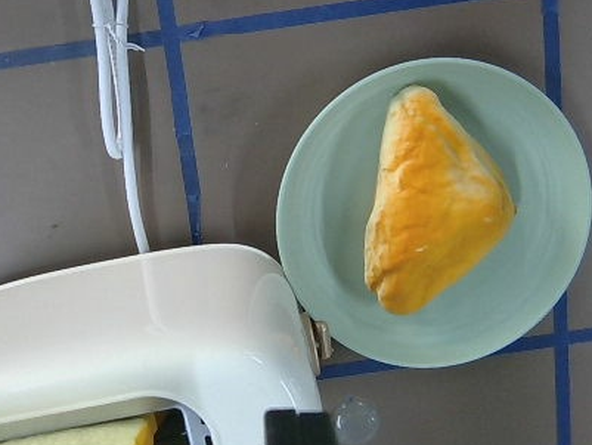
The spot at pixel (x=202, y=342): less than 20 centimetres from camera? Reply YES or NO.
=> NO
Determine the distance from the spot at pixel (x=545, y=228) to the spot at pixel (x=202, y=342). No need to be exact. Spell it out.
=> Twenty-six centimetres
So how far away from us is the spot at pixel (x=380, y=259) in this picture? No need to be exact. Spell it out.
=> Forty-three centimetres
how far between the spot at pixel (x=380, y=259) and the spot at pixel (x=378, y=311)
No need to be exact. Spell it out.
=> Five centimetres
Looking at this photo, what's the depth of the spot at pixel (x=397, y=9)? No need to be exact. Spell it out.
=> Forty-two centimetres
The spot at pixel (x=5, y=144) and the spot at pixel (x=173, y=164): distance? No need to be exact. Spell it out.
=> Eleven centimetres
31 centimetres — is the spot at pixel (x=378, y=311) closer than that to the camera? Reply YES or NO.
=> NO
